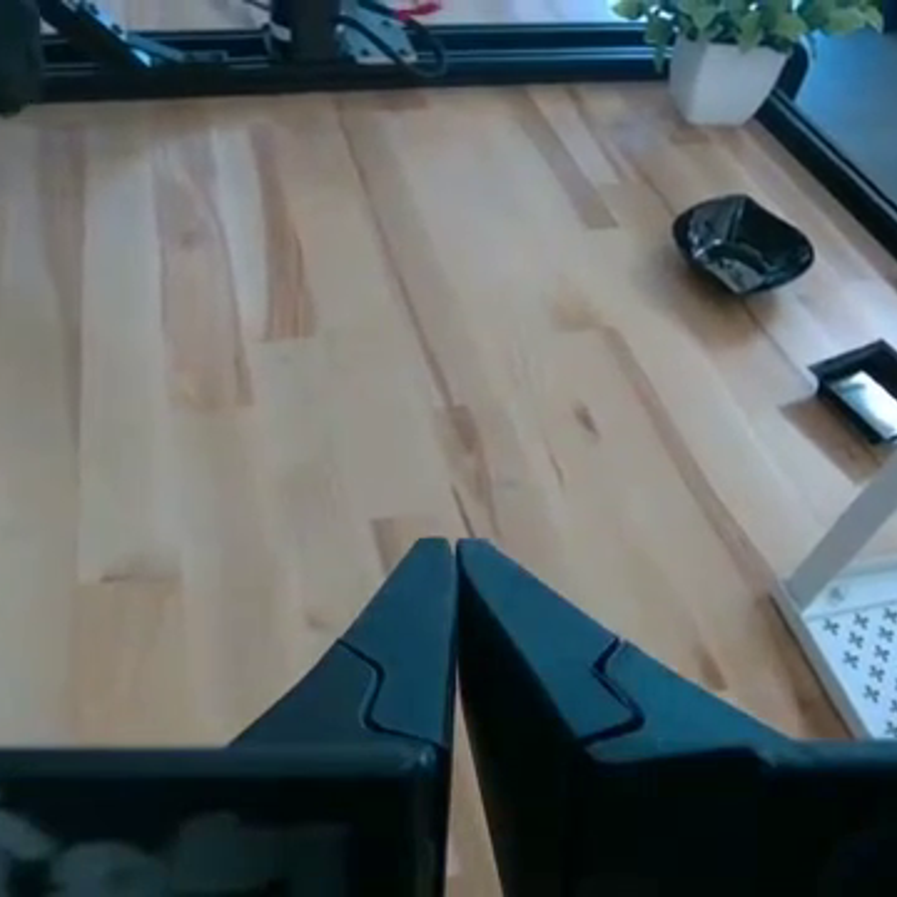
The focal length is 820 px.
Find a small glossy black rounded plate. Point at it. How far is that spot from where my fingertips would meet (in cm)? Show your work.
Where the fingertips would meet: at (473, 583), depth ≈ 10.9 cm
Small glossy black rounded plate: at (738, 245), depth ≈ 52.4 cm
Forward = object depth - fingertip depth = 52.4 - 10.9 = 41.5 cm
Right of the fingertips ≈ 21.3 cm
Down from the fingertips ≈ -14.8 cm
Distance = √(forward² + right² + down²) = √(41.5² + 21.3² + (-14.8)²) = 48.9 cm
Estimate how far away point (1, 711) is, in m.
0.309
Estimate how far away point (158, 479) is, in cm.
38.6
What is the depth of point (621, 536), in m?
0.386
